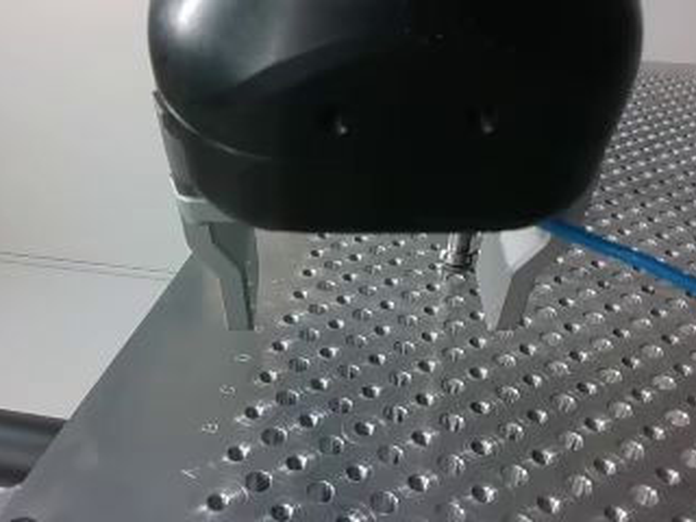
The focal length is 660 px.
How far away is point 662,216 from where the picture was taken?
39.2 centimetres

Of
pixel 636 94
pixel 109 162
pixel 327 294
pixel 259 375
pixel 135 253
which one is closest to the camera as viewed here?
pixel 259 375

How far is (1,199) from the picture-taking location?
150.7 centimetres

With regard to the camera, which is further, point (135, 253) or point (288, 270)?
point (135, 253)

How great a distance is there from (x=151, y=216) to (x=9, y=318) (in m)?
0.367

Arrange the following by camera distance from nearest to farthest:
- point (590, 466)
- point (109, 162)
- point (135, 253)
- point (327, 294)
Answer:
point (590, 466) < point (327, 294) < point (109, 162) < point (135, 253)

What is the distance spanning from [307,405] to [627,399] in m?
0.120

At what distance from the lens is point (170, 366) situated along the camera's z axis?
0.255 m

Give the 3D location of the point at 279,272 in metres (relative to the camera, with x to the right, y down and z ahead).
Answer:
(-0.033, 0.006, 0.319)

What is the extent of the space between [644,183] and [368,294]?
23.1cm

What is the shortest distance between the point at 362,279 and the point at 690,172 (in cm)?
26.8

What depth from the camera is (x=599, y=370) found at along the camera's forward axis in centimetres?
26.5

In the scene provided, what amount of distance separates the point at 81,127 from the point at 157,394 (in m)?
1.288

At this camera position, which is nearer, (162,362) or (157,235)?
(162,362)

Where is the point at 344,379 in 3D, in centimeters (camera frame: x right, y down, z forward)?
(-0.1, 4.6, 25.3)

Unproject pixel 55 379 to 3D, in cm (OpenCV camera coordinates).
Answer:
(-55.0, 22.3, 122.1)

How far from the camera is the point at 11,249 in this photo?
1.573 metres

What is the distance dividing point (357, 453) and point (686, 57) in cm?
114.9

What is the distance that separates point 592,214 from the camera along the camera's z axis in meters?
0.392

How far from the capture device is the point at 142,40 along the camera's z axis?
1.268 metres

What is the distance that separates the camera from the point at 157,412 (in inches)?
9.14

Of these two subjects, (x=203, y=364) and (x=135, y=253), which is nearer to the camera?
(x=203, y=364)

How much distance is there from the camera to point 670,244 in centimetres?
36.3
